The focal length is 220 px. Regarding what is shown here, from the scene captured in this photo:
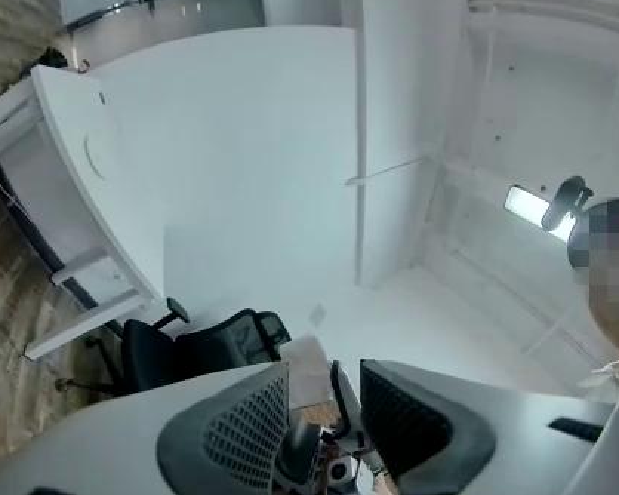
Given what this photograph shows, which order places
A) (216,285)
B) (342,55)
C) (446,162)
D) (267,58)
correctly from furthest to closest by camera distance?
(446,162) → (216,285) → (342,55) → (267,58)

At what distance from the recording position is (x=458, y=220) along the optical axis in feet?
7.251

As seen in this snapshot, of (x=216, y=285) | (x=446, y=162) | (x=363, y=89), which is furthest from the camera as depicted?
(x=446, y=162)

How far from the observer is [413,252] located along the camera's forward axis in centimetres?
273.8

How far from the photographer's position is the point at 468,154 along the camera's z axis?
1841 millimetres

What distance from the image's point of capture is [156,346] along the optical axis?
3.643 ft

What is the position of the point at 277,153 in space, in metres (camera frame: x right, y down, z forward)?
(-0.207, -0.595, 1.352)

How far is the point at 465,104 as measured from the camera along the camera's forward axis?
166.3 cm

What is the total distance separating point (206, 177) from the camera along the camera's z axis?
1.224 metres

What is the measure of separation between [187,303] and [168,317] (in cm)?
37.6

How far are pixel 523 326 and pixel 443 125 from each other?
2.331 m

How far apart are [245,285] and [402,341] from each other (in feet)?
5.719

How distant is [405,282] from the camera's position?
2.718 meters

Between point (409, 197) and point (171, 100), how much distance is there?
2115 mm

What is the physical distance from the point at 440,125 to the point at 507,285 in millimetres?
1830

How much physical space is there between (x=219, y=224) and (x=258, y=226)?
0.268 m

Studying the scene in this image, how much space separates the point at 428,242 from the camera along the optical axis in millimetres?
2639

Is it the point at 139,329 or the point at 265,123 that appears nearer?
the point at 139,329

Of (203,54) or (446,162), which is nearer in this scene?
(203,54)

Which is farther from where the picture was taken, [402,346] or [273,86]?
[402,346]

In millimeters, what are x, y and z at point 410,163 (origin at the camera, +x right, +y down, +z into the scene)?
(938, -789, 1887)

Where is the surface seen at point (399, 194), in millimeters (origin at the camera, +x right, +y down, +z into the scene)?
(861, -513, 2023)

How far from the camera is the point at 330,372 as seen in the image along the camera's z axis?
0.247 metres
